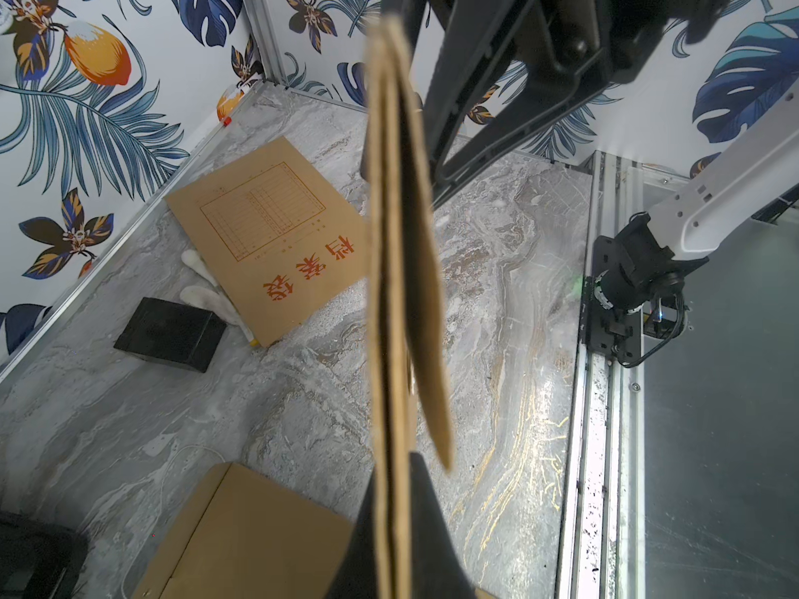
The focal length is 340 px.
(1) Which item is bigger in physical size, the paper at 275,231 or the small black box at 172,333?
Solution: the paper
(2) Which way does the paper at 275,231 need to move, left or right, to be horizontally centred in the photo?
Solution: right
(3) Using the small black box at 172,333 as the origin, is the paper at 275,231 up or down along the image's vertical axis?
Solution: up
